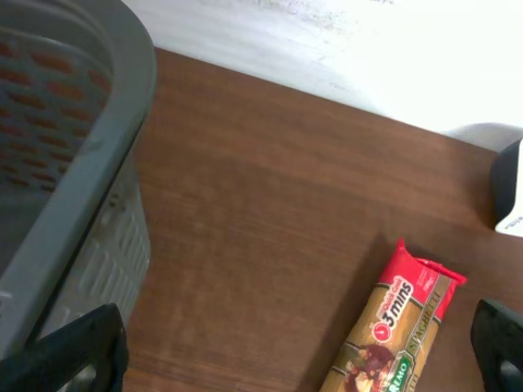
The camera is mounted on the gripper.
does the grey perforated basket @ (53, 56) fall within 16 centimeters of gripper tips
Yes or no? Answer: no
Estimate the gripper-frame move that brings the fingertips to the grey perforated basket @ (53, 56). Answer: left 15.3 centimeters / up 5.5 centimeters / forward 16.2 centimeters
